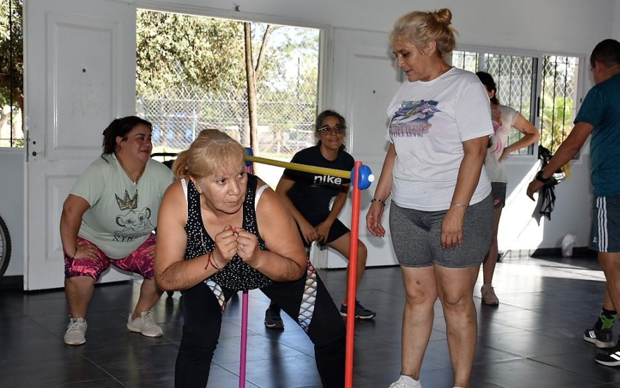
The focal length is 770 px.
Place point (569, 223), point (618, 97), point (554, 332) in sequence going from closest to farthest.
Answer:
point (618, 97) → point (554, 332) → point (569, 223)

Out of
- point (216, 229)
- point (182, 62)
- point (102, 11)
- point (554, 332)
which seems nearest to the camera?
point (216, 229)

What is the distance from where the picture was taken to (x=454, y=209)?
2815mm

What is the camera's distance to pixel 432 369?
3.76 m

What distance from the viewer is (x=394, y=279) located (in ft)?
21.1

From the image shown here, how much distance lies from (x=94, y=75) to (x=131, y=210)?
2.01 meters

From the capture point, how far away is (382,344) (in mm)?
4228

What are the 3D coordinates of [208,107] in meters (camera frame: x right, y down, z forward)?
(-1.69, -1.45, 12.80)

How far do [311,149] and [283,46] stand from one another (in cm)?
932

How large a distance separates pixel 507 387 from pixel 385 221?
3.56m

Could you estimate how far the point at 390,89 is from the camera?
7.08 metres

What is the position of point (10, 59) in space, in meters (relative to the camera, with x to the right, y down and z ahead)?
(-2.30, -1.03, 5.90)

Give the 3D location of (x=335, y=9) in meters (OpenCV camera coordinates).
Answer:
(0.23, -1.63, 6.81)

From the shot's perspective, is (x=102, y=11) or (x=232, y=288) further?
(x=102, y=11)

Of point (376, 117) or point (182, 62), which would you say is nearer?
point (376, 117)

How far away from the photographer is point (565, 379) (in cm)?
365

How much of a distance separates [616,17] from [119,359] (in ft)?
22.4

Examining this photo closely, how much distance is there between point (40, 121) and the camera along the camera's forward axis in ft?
18.3

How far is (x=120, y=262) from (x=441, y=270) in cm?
206

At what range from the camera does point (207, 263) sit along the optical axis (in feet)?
7.78

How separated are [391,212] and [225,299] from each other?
2.74ft

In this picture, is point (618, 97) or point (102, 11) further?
point (102, 11)

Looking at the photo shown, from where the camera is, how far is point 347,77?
687 centimetres
